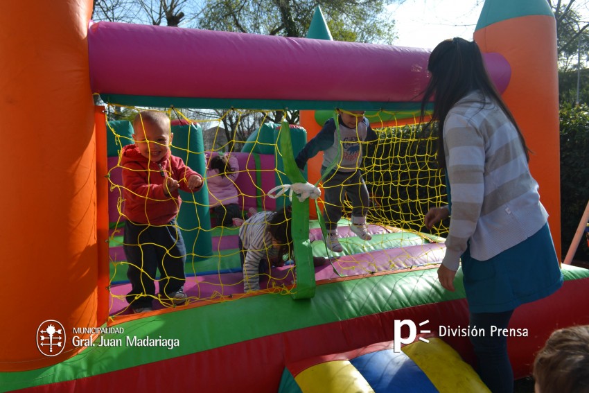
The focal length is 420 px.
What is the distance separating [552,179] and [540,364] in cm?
164

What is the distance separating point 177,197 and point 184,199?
2.46 feet

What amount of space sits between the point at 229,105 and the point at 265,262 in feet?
3.22

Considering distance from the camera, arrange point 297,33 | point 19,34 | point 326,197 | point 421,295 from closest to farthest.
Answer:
point 19,34 < point 421,295 < point 326,197 < point 297,33

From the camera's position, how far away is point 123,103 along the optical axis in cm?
153

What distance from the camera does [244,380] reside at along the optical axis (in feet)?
4.77

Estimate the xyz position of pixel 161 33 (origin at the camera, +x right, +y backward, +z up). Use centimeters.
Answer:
(-46, -147, 56)

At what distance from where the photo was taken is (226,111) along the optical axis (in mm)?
1904

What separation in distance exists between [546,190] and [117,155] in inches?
133

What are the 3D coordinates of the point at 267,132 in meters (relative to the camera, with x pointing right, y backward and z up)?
(-0.29, -4.53, 0.69)

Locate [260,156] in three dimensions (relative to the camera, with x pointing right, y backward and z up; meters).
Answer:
(-0.38, -4.65, 0.43)

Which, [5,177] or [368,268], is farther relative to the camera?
[368,268]

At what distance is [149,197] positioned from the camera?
187 cm

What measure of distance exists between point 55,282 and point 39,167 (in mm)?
355

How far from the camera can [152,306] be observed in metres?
1.92

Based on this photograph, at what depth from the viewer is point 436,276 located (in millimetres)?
1971

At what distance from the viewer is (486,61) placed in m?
2.03

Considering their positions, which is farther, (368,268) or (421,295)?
(368,268)

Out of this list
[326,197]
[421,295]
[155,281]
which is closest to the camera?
[421,295]

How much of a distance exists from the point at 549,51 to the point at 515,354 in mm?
1483

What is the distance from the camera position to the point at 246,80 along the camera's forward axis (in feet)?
5.15

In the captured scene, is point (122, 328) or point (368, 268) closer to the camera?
point (122, 328)

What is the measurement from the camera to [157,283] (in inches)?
87.2
